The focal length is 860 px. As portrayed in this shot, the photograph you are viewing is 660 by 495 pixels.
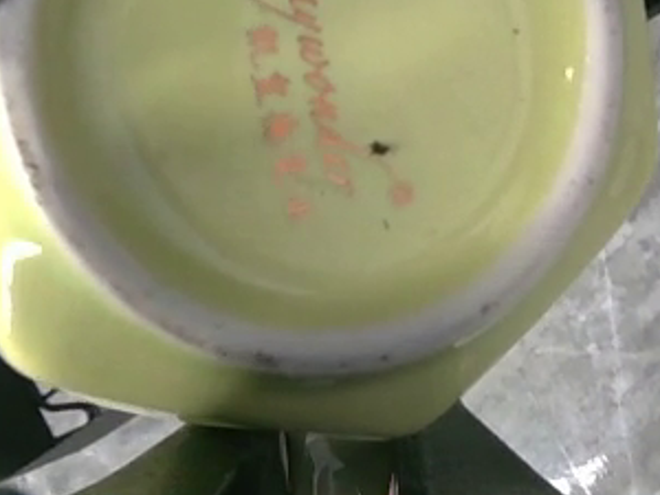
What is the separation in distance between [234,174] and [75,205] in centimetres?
1.3

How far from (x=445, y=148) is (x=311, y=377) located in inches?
0.94

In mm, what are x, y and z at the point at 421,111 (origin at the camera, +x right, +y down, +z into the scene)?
(8, -12, 75)

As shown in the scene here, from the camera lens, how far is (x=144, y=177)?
74 millimetres

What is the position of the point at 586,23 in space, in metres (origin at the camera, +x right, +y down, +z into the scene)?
(0.022, -0.019, 0.071)

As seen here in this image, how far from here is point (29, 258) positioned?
0.072 m

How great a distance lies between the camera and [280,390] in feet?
0.262

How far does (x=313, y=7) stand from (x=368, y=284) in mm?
24

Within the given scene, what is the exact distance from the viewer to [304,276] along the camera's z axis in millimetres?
76

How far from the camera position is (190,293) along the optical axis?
2.92 inches

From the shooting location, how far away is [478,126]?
75 mm

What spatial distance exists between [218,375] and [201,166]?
1.8 cm

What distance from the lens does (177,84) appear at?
74 mm

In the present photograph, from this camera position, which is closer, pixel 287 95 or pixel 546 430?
pixel 287 95

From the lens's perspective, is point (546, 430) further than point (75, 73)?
Yes

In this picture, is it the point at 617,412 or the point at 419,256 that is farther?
the point at 617,412

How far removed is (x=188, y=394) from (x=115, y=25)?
0.033m

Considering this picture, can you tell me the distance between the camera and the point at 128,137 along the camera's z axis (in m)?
0.074

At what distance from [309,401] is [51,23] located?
0.131 feet

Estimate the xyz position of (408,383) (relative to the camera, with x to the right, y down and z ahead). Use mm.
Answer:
(8, 13, 83)

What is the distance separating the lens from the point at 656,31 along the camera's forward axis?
0.308m
